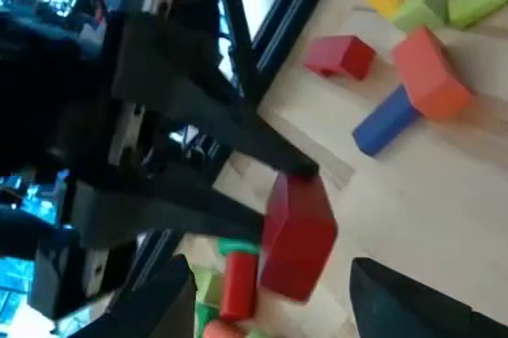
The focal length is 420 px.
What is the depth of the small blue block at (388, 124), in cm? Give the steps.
Physical size ≈ 2.5 cm
Edge pixels: (375, 109), (396, 134)
Apparent size = √((396 − 375)² + (134 − 109)²) = 33 px
Depth = focal length × physical size ÷ apparent size = 420 × 2.5 ÷ 33 = 31.8 cm
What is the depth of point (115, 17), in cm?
15.0
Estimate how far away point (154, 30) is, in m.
0.142
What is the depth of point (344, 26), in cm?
43.4
